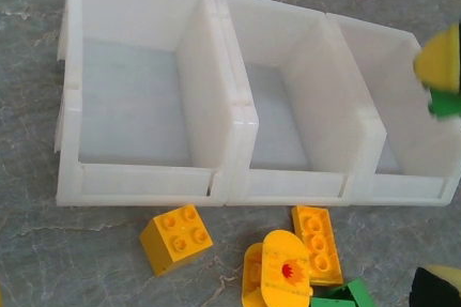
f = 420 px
Query: Pretend the robot grabs the square yellow brick located at (174,236) and brings it to the green lego located at (355,292). Does the gripper carry it left or right in the frame?
Result: Right.
Query: When the square yellow brick located at (174,236) is moved to the green lego located at (355,292), is the motion up or down in the image?
Result: Down.
Query: Does a forward translation of 30 cm carry the gripper's fingertips past the point level with the square yellow brick located at (174,236)? (yes/no)
Result: Yes.
